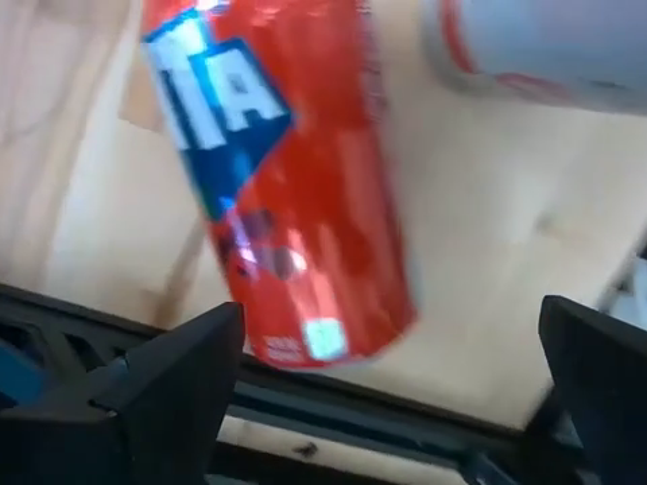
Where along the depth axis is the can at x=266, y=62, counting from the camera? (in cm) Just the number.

10

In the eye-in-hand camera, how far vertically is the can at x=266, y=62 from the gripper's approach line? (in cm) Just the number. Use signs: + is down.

-6

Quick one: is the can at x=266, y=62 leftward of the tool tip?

yep

